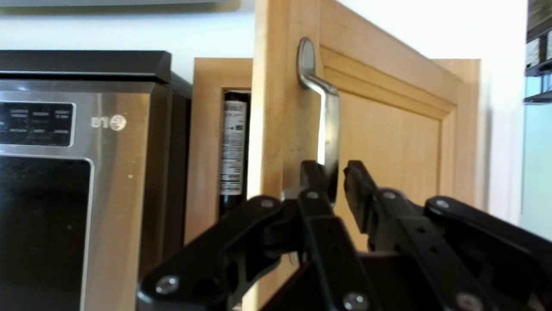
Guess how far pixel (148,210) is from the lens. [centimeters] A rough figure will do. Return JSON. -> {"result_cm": 37}
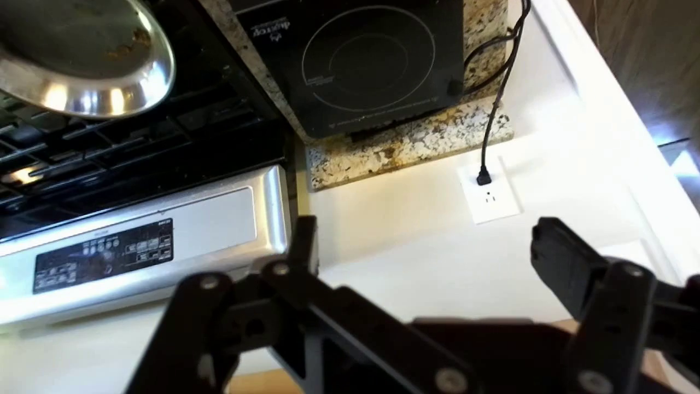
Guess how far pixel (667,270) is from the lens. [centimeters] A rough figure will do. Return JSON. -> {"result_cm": 64}
